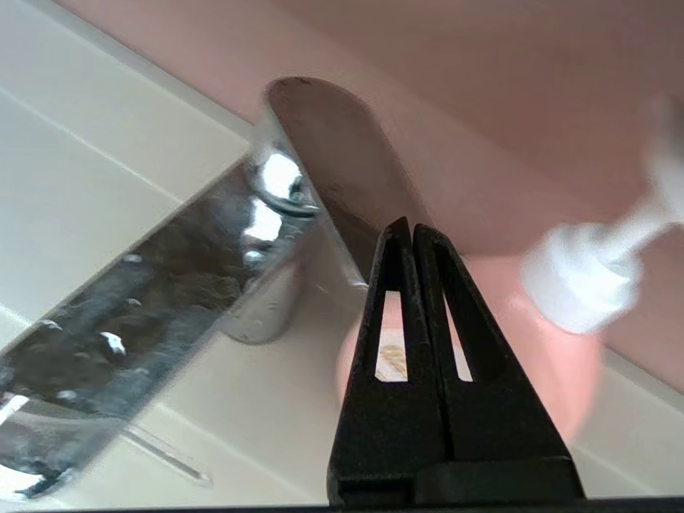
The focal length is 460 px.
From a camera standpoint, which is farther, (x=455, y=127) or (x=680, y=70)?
(x=455, y=127)

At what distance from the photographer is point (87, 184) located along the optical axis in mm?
309

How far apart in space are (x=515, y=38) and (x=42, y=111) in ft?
0.998

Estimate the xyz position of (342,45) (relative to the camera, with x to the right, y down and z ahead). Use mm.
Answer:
(0, -106, 232)

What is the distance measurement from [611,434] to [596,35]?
24.8 cm

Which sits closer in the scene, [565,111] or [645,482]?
[565,111]

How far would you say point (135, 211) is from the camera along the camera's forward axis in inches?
12.15

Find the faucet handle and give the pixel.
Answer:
(344, 164)

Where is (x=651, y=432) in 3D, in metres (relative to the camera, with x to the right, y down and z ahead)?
(0.198, 0.113, 0.274)

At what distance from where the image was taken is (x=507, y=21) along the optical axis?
0.191 metres

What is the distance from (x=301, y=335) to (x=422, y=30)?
0.186 meters

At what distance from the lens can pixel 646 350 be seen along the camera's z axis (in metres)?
0.264

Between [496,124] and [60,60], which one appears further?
[60,60]

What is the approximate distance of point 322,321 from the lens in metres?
0.301

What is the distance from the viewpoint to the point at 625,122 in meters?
0.198

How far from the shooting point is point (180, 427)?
0.249 m

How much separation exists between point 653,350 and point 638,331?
0.017m

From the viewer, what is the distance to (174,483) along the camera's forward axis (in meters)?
0.271
